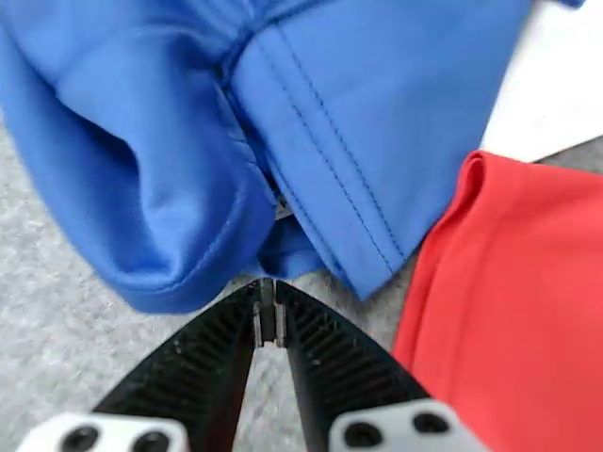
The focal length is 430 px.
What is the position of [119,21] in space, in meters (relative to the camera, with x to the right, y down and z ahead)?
(-0.035, -0.040, 0.087)

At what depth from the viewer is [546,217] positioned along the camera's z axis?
0.466 feet

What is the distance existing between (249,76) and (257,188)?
2.9cm

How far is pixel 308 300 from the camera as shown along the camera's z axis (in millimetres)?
116

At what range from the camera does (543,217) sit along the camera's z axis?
0.464 feet

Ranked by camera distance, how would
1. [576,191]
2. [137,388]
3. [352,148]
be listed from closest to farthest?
[137,388]
[352,148]
[576,191]

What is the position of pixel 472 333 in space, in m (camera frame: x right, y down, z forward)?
(0.063, 0.039, 0.149)

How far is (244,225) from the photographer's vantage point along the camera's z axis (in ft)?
0.36

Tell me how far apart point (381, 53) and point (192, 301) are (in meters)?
0.08

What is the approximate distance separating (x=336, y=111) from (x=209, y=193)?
38 millimetres

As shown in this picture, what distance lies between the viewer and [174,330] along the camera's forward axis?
0.496 ft

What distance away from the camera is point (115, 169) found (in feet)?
0.36

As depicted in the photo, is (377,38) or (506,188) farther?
(506,188)

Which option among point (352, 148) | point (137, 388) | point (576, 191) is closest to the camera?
point (137, 388)

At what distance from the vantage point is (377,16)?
10.1 centimetres

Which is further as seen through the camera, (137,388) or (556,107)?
(556,107)

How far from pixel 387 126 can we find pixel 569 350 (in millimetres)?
106

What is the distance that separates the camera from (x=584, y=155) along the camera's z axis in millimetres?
146

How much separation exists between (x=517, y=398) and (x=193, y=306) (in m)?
0.12

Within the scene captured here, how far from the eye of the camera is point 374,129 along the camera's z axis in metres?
0.11

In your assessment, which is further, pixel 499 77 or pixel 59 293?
pixel 59 293

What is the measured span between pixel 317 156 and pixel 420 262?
0.06 meters

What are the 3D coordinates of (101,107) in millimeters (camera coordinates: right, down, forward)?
(-40, -24, 92)
